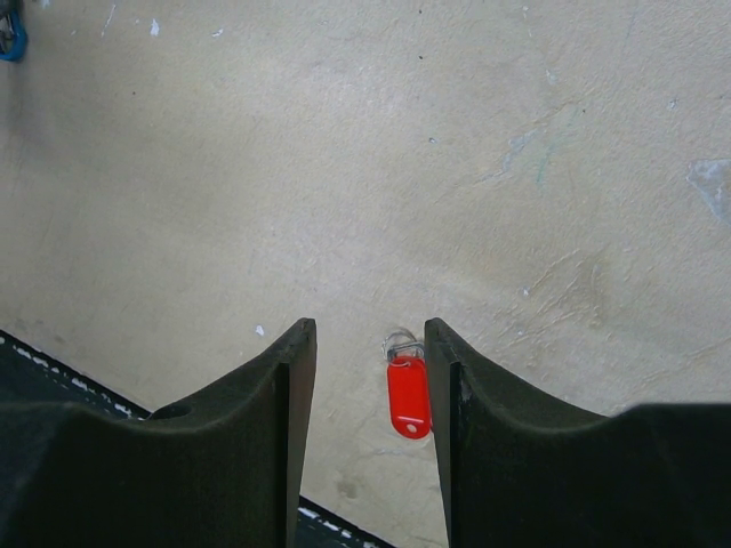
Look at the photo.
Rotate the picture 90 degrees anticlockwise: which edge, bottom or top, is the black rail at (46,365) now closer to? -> bottom
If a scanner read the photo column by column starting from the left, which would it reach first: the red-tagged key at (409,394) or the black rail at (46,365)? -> the black rail
